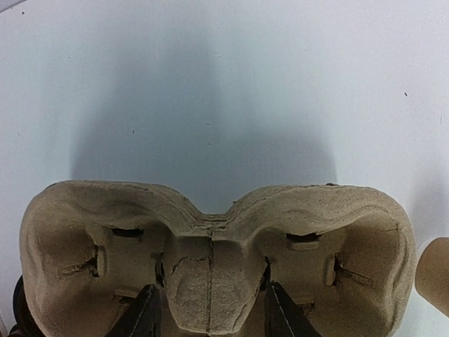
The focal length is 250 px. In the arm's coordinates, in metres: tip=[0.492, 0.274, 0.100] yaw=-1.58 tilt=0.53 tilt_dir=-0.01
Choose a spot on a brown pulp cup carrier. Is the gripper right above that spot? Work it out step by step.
Brown pulp cup carrier: pixel (100, 241)
Going straight down, the gripper lands at: (213, 243)
Offset right in the picture ≈ -0.069 m
Offset up in the picture ≈ 0.011 m
Picture right, in the arm's axes = (cos(yaw), sin(yaw)) = (cos(-1.58), sin(-1.58)) = (-0.009, -1.000)
Picture up, in the arm's axes = (-sin(yaw), cos(yaw)) = (1.000, -0.009)
Move = offset right × picture right + offset up × picture up = -0.069 × (-0.009, -1.000) + 0.011 × (1.000, -0.009) = (0.012, 0.069) m
Goal = tip + move = (0.492, 0.274) + (0.012, 0.069) = (0.504, 0.343) m
Distance to move = √(0.012² + 0.069²) = 0.070 m
Lined up (within 0.02 m)? 0.070 ≥ 0.02, so no
